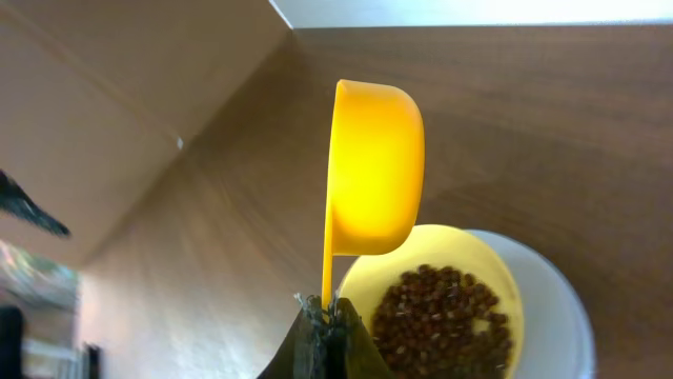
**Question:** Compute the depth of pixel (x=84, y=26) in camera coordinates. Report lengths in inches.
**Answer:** 28

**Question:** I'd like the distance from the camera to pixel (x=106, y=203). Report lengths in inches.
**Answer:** 33

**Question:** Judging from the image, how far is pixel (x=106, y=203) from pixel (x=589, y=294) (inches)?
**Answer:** 37

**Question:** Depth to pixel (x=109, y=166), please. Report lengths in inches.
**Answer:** 32

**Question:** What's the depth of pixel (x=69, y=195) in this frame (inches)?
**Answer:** 31

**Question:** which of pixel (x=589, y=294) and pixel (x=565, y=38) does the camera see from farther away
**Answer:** pixel (x=565, y=38)

